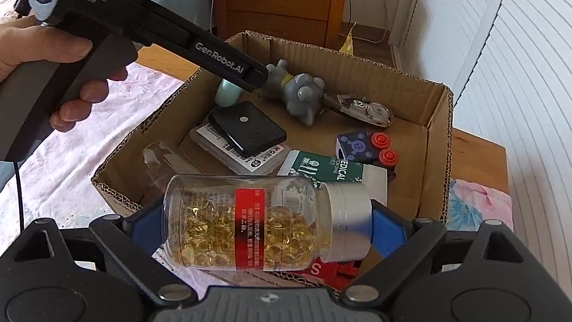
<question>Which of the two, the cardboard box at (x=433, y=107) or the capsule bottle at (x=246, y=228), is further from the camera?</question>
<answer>The cardboard box is more distant.</answer>
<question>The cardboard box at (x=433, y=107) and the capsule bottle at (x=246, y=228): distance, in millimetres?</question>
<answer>~292 mm</answer>
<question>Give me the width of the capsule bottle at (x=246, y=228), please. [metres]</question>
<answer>Roughly 0.038 m.</answer>
